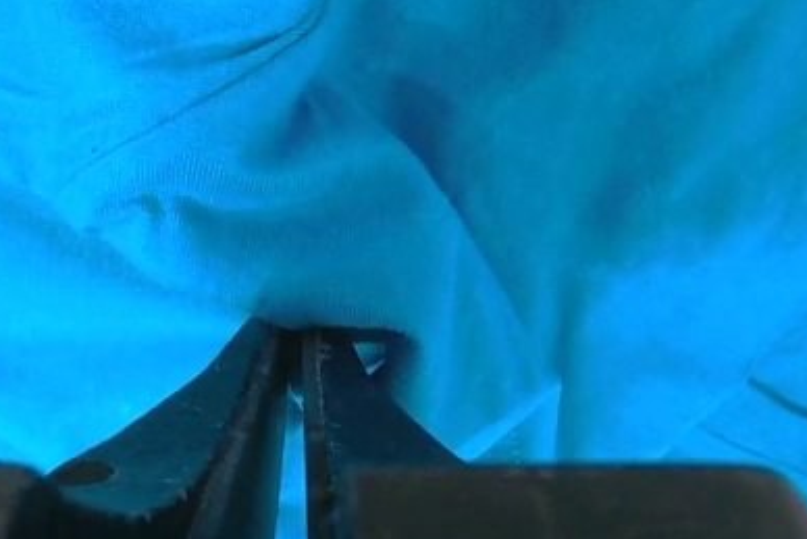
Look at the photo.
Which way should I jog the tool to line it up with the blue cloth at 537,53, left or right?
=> Right.
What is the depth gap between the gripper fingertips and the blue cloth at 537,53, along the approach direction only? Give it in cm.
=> Roughly 2.8 centimeters.
